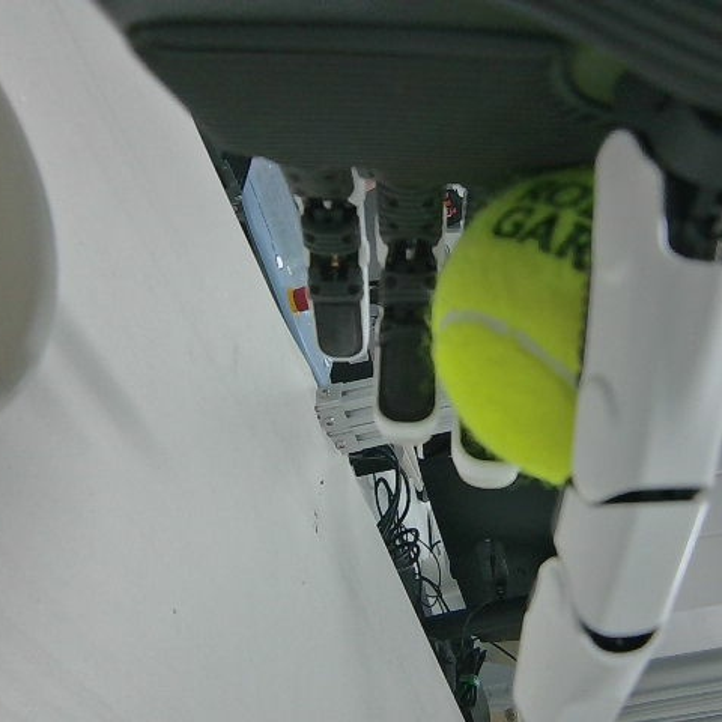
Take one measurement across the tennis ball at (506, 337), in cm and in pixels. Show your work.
Actual size ≈ 4.1 cm
Endpoints: (496, 454), (521, 184)
Apparent size = √((521 - 496)² + (454 - 184)²) = 271 px
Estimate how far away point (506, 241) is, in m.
0.095
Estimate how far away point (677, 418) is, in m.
0.077
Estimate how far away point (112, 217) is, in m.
0.354
